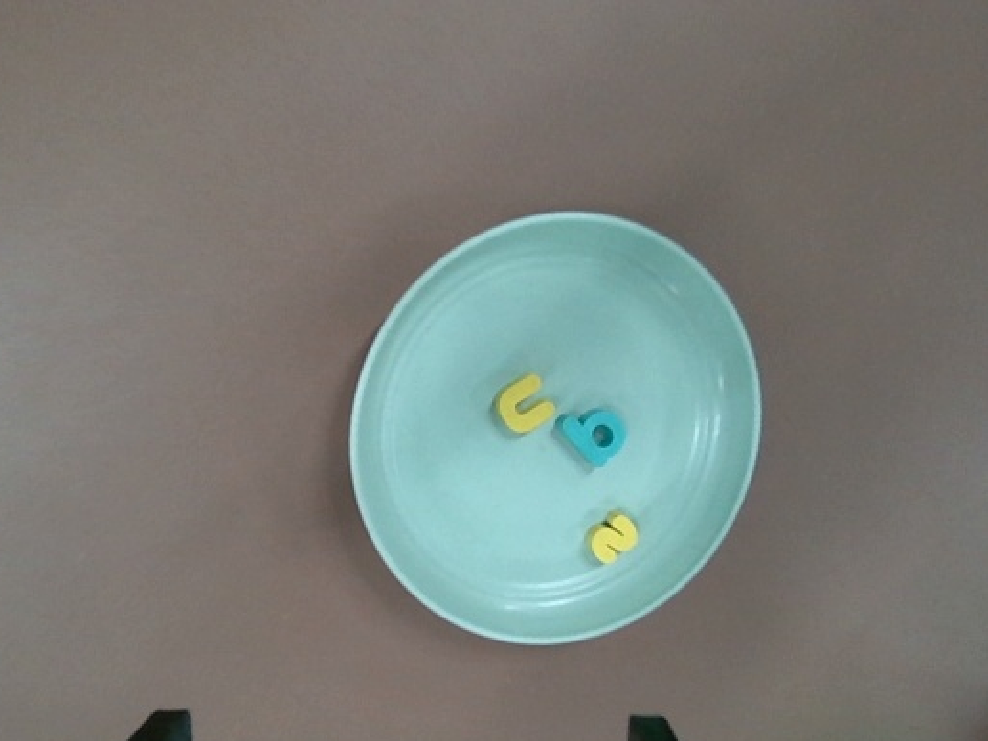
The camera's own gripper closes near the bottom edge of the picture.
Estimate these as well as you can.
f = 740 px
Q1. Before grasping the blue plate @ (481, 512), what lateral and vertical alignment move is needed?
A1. Jog 2.0 cm to the right and 1.4 cm up.

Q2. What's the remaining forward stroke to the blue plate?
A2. 19.4 cm ahead.

